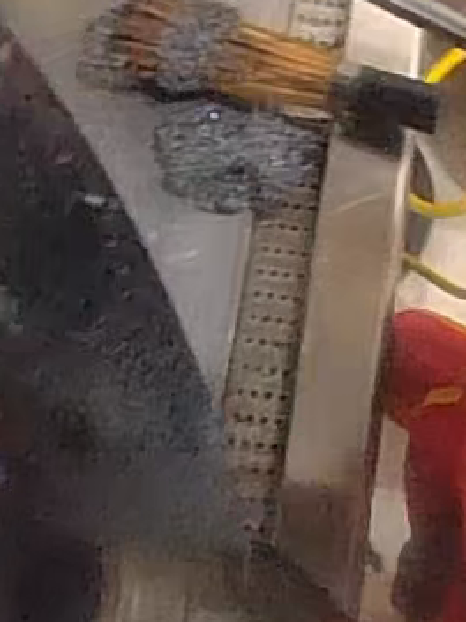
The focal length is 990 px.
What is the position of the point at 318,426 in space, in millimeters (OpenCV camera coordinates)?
(121, 160, 1401)

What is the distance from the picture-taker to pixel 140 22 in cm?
86.1

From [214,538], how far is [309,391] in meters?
0.617

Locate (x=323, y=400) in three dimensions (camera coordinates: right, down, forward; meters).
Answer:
(0.128, 0.123, 1.393)

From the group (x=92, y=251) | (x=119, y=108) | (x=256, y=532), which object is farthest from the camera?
(x=119, y=108)

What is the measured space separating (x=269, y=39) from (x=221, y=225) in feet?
0.534

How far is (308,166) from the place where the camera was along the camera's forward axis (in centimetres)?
86.2

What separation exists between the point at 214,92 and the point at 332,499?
0.417m

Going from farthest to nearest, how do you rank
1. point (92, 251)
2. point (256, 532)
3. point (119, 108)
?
point (119, 108)
point (256, 532)
point (92, 251)

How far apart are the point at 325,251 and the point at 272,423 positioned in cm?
57.3

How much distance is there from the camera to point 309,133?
85.5 cm

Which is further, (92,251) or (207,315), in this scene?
(207,315)

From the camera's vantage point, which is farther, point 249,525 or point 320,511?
point 320,511

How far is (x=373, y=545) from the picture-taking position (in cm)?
92.6

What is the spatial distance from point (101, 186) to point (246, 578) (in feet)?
0.825

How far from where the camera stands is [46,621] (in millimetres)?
743

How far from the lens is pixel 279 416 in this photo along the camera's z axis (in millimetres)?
818

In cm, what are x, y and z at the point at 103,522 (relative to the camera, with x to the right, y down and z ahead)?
(-9.5, 15.8, 78.3)

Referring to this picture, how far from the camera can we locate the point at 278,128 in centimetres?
84.4

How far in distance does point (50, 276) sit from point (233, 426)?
1.229 feet

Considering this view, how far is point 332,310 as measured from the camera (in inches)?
54.02

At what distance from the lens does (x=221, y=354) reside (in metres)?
0.862
